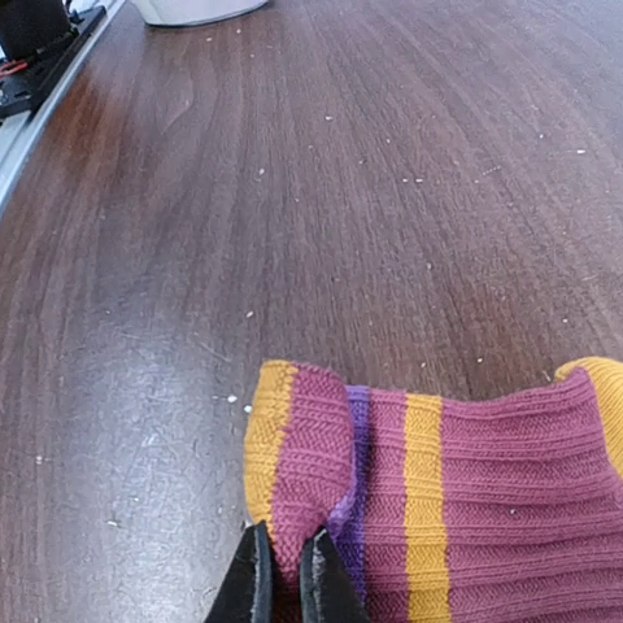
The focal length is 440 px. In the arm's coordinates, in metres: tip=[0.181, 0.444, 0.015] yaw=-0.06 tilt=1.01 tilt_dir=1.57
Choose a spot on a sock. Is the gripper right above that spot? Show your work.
Sock: at (482, 493)
Going straight down, the gripper lands at: (287, 544)
Offset right in the picture ~ 0.049 m
Offset up in the picture ~ 0.008 m
Picture right, in the arm's axes = (cos(yaw), sin(yaw)) = (cos(-0.06), sin(-0.06)) = (0.998, -0.060)
Picture up, in the arm's axes = (-sin(yaw), cos(yaw)) = (0.060, 0.998)
Move = offset right * picture right + offset up * picture up = 0.049 * (0.998, -0.060) + 0.008 * (0.060, 0.998) = (0.049, 0.005) m
Goal = tip + move = (0.181, 0.444) + (0.049, 0.005) = (0.230, 0.449) m
Distance to move = sqrt(0.049**2 + 0.005**2) = 0.049 m
Lined up (within 0.02 m)? 0.049 >= 0.02, so no
